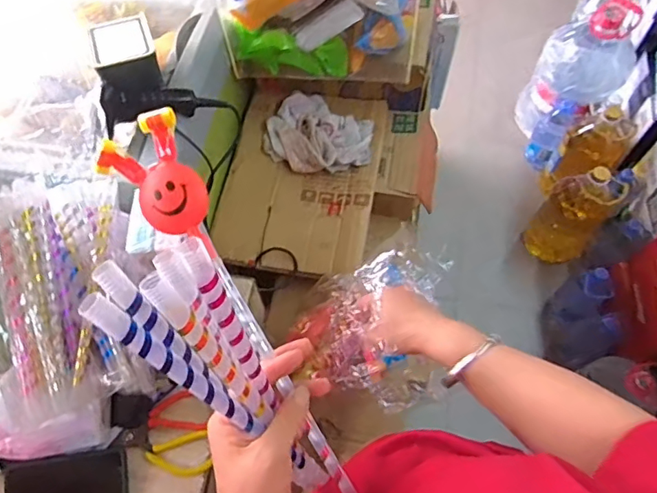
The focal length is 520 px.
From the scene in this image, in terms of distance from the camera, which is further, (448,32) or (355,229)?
(448,32)

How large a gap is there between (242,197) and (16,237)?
40.1 centimetres

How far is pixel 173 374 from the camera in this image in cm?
32.5

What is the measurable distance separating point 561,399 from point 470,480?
171mm

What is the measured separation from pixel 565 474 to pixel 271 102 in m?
0.824

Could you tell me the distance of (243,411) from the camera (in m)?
0.366

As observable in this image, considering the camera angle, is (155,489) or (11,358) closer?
(11,358)

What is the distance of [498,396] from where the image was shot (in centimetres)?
50.4

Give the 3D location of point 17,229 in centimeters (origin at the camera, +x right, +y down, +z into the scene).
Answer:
(-35.9, -1.9, 57.4)

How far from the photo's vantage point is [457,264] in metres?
1.534

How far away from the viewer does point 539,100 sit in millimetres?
1703

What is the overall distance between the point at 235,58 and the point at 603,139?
1.083 m

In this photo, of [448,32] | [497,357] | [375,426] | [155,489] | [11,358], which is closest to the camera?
[497,357]

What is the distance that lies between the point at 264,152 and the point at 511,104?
1287 millimetres

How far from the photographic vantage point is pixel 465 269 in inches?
60.32

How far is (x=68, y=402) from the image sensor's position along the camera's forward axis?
0.570 metres

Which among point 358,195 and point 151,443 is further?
point 358,195

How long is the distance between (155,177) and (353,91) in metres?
0.673

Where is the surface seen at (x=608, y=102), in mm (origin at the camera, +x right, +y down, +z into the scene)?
(809, -418, 1566)

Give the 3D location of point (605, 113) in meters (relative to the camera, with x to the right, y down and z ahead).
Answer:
(0.732, -0.353, 1.429)

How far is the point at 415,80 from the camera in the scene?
0.951 m

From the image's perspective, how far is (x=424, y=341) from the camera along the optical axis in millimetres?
541

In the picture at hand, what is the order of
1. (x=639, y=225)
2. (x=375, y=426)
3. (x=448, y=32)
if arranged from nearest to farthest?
(x=375, y=426) → (x=448, y=32) → (x=639, y=225)
